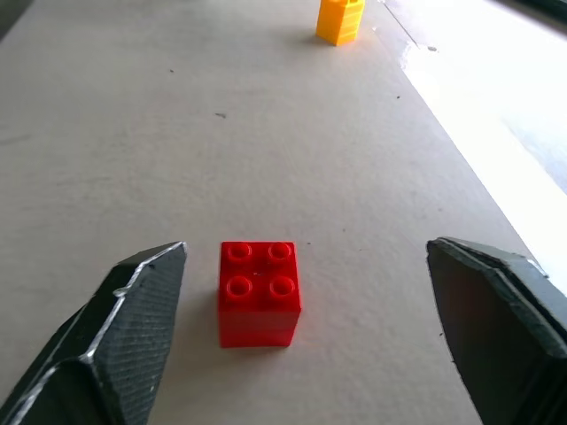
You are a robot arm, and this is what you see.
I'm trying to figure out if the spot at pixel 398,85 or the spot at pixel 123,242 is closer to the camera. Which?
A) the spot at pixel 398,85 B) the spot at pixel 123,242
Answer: B)
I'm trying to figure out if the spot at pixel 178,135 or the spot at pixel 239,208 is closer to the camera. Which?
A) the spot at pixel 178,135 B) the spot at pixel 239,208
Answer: B)
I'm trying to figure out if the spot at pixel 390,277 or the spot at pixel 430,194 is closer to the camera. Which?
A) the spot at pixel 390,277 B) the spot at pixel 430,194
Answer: A)
